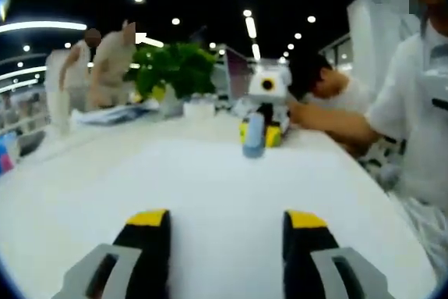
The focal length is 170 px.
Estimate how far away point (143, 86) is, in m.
0.498
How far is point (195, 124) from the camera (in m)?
0.424
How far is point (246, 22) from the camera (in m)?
3.817
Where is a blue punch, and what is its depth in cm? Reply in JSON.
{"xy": [254, 137], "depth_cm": 21.7}
